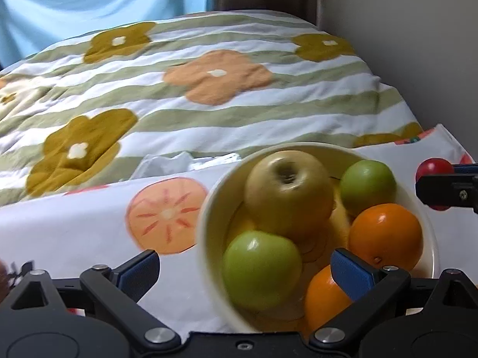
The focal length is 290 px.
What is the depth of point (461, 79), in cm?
61.2
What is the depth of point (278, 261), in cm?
17.9
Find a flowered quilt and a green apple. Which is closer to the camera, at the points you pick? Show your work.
Flowered quilt: pixel (75, 115), depth ~ 64.3 cm
Green apple: pixel (261, 265), depth ~ 17.7 cm
Compare the depths: 17.7 < 64.3
Closer to the camera: green apple
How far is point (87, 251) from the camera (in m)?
0.23
